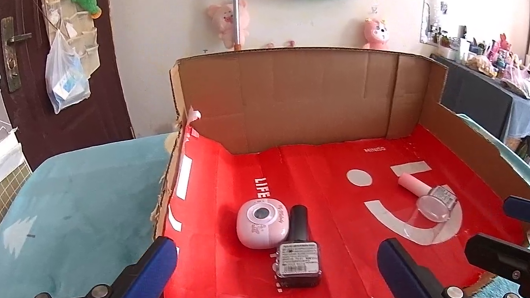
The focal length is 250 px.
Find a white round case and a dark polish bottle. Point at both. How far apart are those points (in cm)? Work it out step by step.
White round case: pixel (263, 224), depth ≈ 20.1 cm
Dark polish bottle: pixel (298, 262), depth ≈ 17.5 cm
Difference across the image ≈ 3.7 cm
Depth difference = 20.1 - 17.5 = 2.6 cm
Straight-line distance = √(difference across the image² + depth difference²) = √(3.7² + 2.6²) = 4.5 cm
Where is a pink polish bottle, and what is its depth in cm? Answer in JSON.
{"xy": [420, 187], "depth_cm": 24.7}
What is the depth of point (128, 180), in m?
0.290
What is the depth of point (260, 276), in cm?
18.8
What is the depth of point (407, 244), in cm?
20.4
